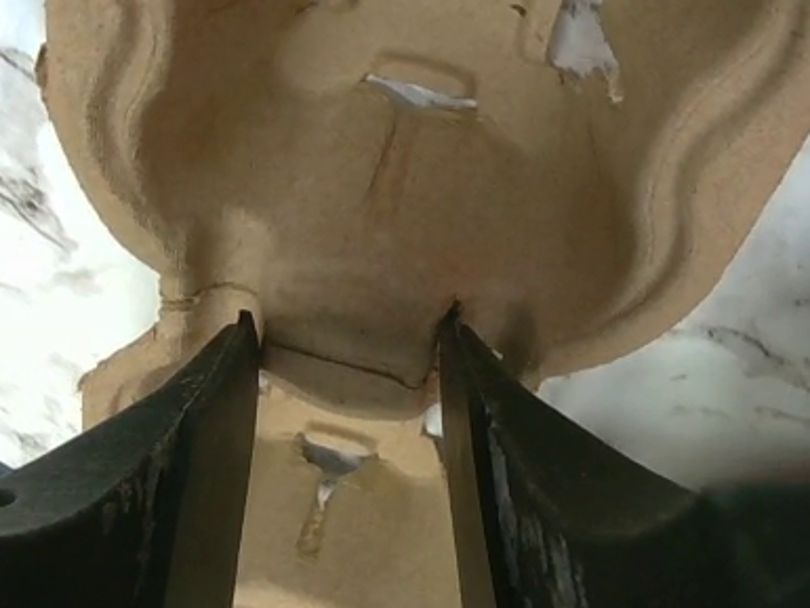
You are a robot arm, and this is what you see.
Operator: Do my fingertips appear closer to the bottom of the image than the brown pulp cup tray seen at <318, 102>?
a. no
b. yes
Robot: b
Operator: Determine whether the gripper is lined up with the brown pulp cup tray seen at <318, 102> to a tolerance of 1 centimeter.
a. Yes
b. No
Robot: b
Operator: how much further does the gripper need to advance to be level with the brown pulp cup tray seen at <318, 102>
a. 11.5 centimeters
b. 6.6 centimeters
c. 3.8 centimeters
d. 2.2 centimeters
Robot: c
